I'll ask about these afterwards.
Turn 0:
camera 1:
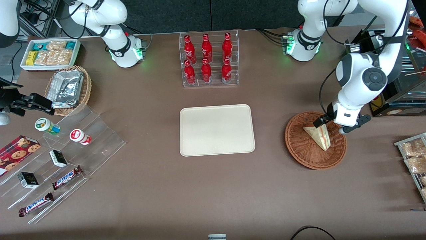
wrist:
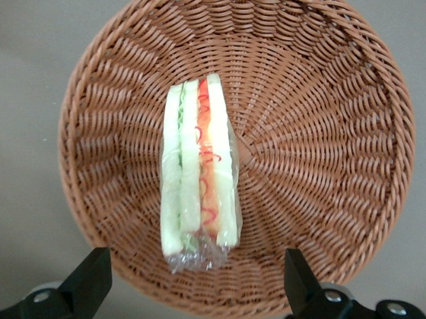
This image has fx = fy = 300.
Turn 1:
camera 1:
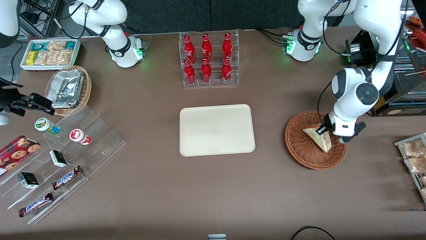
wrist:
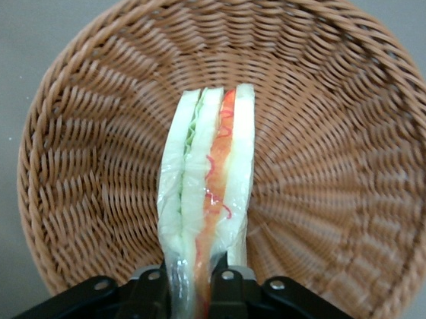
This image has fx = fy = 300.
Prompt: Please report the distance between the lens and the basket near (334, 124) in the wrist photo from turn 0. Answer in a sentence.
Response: It's about 27.5 cm away.

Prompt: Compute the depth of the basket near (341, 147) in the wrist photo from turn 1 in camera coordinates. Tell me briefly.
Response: Estimated at 23.0 cm.

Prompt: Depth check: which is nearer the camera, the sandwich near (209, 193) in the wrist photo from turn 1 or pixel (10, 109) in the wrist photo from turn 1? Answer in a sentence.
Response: That's the sandwich near (209, 193) in the wrist photo from turn 1.

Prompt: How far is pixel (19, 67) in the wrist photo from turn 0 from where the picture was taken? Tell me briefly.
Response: Approximately 29.4 cm.

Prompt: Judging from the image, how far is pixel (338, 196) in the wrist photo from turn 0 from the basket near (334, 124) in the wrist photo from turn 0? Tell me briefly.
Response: Approximately 7.0 cm.

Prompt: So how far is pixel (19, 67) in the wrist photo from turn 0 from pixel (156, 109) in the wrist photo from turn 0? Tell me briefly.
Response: Somewhere around 14.4 cm.

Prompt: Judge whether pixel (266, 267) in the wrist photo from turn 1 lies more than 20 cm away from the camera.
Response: Yes

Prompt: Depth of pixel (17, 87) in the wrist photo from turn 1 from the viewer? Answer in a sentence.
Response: Its depth is about 25.0 cm.

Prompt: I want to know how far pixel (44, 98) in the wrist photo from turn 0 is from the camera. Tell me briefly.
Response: Depth: 29.7 cm.

